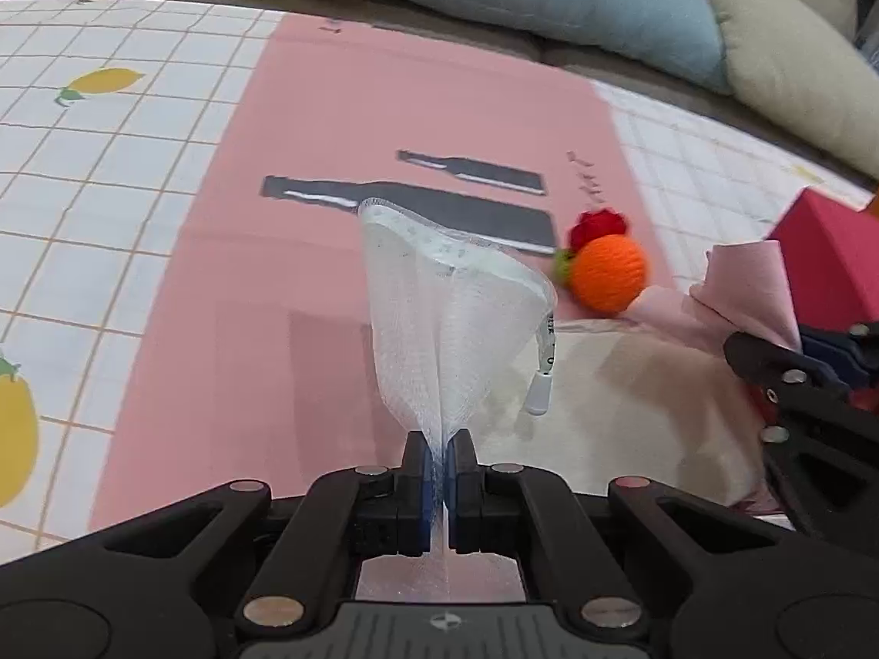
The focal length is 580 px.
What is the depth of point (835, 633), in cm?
4.6
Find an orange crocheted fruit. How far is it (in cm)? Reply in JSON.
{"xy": [611, 267], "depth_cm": 28.5}
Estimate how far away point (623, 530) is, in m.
0.09
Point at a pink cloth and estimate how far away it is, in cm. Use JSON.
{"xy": [743, 291], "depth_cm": 18.4}
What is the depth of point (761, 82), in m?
0.54
